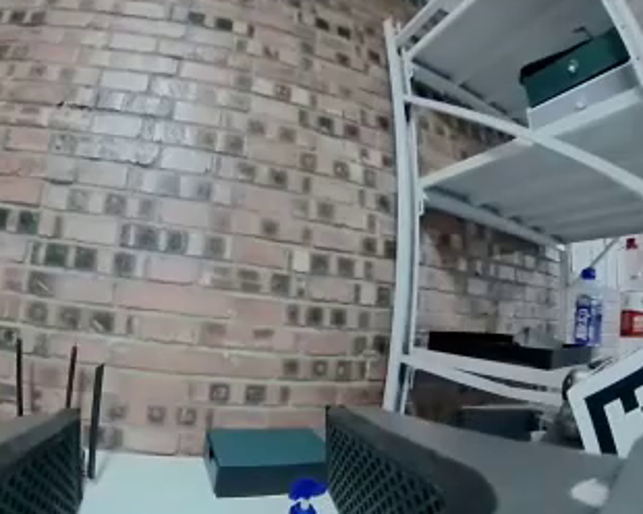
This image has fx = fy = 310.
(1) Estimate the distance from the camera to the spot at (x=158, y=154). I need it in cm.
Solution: 57.1 cm
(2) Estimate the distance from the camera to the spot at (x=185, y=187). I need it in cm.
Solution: 59.4 cm
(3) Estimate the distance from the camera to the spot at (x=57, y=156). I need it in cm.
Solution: 46.3 cm
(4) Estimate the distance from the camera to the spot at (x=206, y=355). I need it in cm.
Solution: 57.9 cm
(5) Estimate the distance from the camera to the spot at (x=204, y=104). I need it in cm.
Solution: 63.3 cm
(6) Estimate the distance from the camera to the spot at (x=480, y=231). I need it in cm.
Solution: 103.7 cm
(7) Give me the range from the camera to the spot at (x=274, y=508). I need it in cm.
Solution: 43.8 cm
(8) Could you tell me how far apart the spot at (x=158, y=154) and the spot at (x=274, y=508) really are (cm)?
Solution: 70.8 cm
